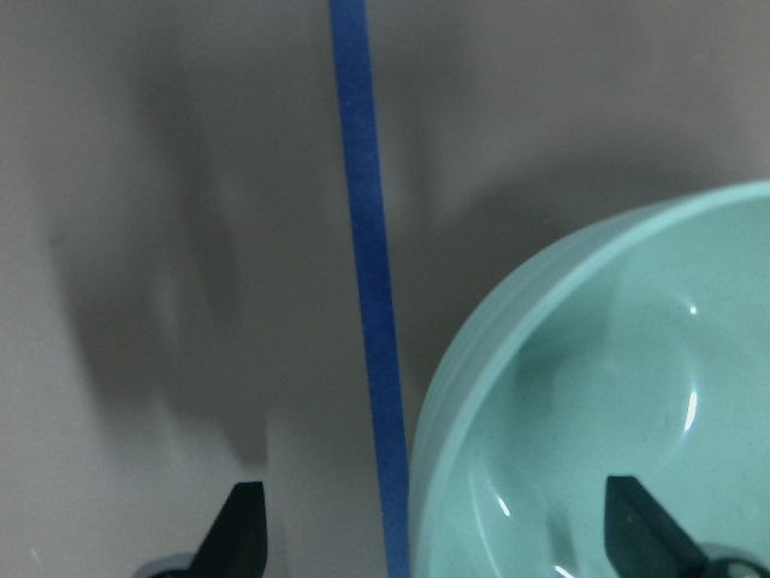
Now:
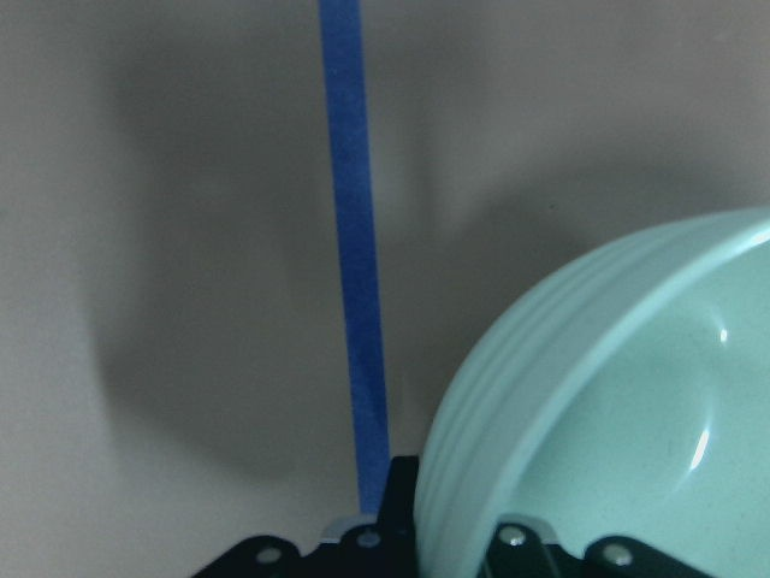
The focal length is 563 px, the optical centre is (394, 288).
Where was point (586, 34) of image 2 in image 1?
[574, 58]
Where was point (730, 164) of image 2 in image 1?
[715, 171]
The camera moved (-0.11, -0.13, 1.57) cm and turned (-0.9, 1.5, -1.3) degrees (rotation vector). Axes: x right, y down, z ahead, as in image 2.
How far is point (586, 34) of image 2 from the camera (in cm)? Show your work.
In image 1: (574, 58)
Lens distortion: small
With the camera's turn undone = (574, 58) rotated by (0.9, -1.5, 1.3) degrees = (564, 54)
Shift in x = 564 - 586 = -22 px
Pixels from centre = 564 - 394 = 170 px
Depth = (focal length * move right - pixels from centre * move ahead) / shift = (563 * (-0.11) - 170 * 1.57) / (-22) = (-61.93 - 266.9) / (-22) = -328.83 / (-22) = 14.9 cm
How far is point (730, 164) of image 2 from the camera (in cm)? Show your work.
In image 1: (715, 171)
Lens distortion: small
With the camera's turn undone = (715, 171) rotated by (0.9, -1.5, 1.3) degrees = (699, 171)
Shift in x = 699 - 730 = -31 px
Pixels from centre = 699 - 394 = 305 px
Depth = (focal length * move right - pixels from centre * move ahead) / shift = (563 * (-0.11) - 305 * 1.57) / (-31) = (-61.93 - 478.85) / (-31) = -540.78 / (-31) = 17.4 cm
